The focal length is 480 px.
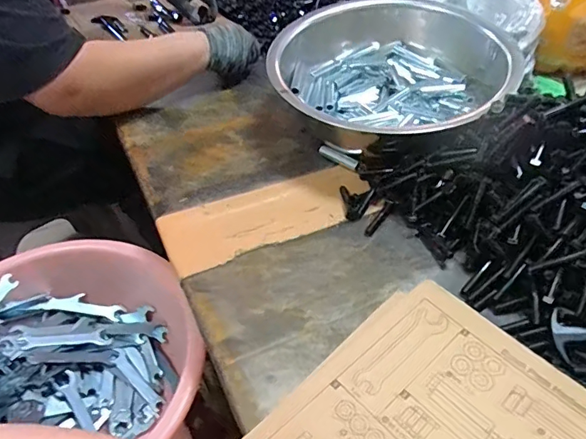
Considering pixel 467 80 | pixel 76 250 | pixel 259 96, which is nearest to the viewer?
pixel 76 250

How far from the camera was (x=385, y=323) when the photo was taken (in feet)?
1.544

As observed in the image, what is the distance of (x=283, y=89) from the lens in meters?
0.665

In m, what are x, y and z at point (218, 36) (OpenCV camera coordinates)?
(-0.128, -0.313, 0.834)

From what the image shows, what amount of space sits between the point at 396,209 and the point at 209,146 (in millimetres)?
302

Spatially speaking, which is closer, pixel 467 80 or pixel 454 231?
pixel 454 231

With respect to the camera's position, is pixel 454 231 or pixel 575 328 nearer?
pixel 575 328

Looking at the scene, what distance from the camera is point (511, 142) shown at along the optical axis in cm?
53.5

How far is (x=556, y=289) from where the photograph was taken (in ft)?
1.602

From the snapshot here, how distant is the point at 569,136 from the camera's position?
0.505 metres

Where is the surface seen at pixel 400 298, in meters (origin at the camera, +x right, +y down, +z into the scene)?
(0.111, 0.081, 0.496)

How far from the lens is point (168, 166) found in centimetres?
70.1

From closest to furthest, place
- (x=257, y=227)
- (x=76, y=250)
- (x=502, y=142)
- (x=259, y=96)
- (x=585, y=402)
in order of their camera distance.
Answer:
(x=585, y=402) < (x=502, y=142) < (x=257, y=227) < (x=76, y=250) < (x=259, y=96)

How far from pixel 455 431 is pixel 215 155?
490mm

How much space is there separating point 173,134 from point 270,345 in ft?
1.364

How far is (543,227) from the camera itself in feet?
1.669

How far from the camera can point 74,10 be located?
1153mm

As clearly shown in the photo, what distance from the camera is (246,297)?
523 millimetres

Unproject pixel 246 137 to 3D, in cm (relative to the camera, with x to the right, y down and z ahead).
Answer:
(-7.3, -12.8, 75.8)

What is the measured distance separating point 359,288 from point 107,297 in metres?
0.396

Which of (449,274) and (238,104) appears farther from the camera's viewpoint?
(238,104)

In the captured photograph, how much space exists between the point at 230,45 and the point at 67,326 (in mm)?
521

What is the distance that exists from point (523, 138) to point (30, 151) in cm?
81.0
